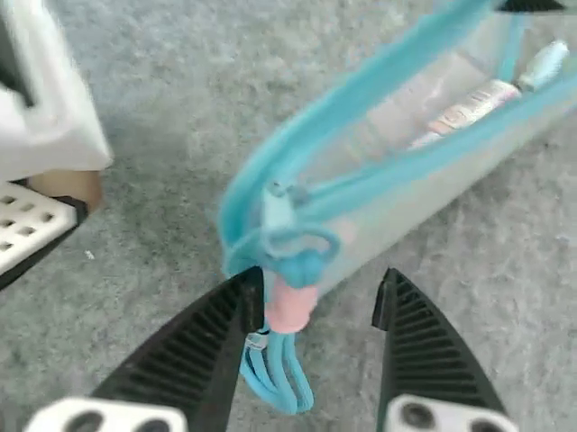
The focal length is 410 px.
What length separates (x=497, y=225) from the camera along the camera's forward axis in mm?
261

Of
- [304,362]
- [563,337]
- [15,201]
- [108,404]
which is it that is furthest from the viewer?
[563,337]

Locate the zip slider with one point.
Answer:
(295, 249)

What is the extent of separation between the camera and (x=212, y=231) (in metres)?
0.21

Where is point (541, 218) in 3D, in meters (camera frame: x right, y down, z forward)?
(0.162, 0.001, 0.271)

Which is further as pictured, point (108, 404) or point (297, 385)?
point (297, 385)

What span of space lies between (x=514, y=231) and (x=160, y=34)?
9.54 inches

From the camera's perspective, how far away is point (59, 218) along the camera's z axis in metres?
0.19

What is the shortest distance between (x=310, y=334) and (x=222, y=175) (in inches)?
3.90

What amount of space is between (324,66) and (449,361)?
19.1 cm

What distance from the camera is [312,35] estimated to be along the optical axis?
23.7cm

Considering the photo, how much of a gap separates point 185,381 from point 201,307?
0.03 m

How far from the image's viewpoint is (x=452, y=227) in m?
0.25

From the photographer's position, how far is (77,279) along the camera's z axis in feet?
0.65

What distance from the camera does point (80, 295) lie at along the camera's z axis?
0.20 m

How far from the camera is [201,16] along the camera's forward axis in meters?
0.22

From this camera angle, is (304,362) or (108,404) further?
(304,362)

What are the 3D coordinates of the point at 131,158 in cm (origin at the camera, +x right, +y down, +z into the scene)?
(-8.4, -2.9, 20.7)
